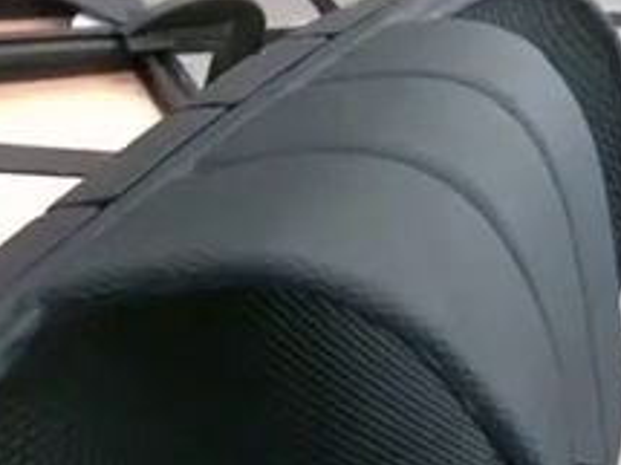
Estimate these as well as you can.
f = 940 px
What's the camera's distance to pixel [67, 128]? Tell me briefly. About 0.555 meters from the camera.
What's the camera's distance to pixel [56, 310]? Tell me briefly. About 0.093 meters from the camera.
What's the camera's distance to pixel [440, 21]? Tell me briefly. About 0.136 meters from the camera.
